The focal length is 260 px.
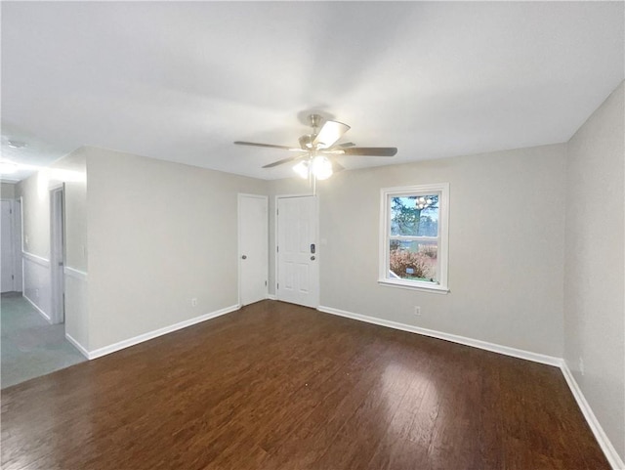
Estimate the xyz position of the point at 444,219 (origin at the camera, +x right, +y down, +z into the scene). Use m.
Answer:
(1.69, -0.20, 3.33)

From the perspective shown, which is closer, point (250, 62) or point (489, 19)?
point (489, 19)

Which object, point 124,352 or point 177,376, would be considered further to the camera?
point 124,352

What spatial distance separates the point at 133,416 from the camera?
1998 mm

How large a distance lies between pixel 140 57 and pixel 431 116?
1.98 meters

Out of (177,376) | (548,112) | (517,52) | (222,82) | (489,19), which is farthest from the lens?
(177,376)

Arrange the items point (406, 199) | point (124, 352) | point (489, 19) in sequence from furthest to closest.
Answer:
point (406, 199), point (124, 352), point (489, 19)

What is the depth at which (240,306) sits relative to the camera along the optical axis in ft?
15.1

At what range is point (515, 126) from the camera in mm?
2271

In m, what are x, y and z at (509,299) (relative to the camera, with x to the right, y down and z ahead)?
(2.25, 0.74, 2.96)

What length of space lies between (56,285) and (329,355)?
4.09m

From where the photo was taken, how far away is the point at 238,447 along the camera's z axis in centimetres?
174

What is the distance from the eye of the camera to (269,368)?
2.68 metres

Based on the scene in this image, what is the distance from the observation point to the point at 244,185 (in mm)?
4613

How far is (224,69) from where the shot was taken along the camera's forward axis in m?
1.46

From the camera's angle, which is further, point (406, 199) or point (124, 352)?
point (406, 199)

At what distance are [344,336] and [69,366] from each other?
3.02 metres

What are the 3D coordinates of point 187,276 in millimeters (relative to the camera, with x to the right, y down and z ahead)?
(-1820, 600, 3799)

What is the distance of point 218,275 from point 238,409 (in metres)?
2.46

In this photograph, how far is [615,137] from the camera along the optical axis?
65.8 inches

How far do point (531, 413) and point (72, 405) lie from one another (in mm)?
3670

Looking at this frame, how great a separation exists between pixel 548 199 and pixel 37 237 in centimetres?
729

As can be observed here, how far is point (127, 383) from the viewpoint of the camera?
7.91 ft
